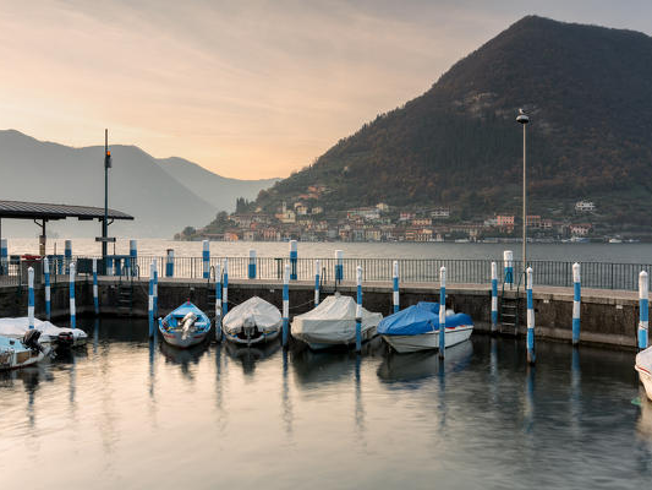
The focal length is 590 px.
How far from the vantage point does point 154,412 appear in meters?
18.4

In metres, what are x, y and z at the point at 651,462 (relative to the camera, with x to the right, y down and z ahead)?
(7.74, 5.17, 13.90)

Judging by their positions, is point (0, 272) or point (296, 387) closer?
point (296, 387)

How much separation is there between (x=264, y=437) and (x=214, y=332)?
17250 mm

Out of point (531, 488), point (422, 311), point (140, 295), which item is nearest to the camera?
point (531, 488)

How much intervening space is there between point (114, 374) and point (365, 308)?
1370 cm

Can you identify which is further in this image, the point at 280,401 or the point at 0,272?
the point at 0,272

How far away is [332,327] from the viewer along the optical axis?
87.8ft

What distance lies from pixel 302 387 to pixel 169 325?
35.1 feet

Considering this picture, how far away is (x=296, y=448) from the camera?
15.2 meters

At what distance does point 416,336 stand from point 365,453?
11647 mm

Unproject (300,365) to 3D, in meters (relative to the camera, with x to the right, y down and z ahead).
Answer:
(-1.09, 5.10, 24.89)

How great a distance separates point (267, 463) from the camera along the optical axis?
1414 cm

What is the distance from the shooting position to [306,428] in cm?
1687

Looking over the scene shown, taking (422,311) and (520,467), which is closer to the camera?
(520,467)

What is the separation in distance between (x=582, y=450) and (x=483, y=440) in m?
2.41

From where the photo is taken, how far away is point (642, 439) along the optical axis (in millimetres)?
15342

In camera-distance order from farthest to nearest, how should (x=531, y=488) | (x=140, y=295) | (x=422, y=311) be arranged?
(x=140, y=295) → (x=422, y=311) → (x=531, y=488)

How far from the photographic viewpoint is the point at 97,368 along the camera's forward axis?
2445cm

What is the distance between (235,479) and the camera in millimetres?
13125

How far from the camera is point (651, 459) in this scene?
14.0m

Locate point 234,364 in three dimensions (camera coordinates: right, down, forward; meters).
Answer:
(-3.95, 5.14, 25.34)

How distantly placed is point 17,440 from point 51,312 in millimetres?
20259
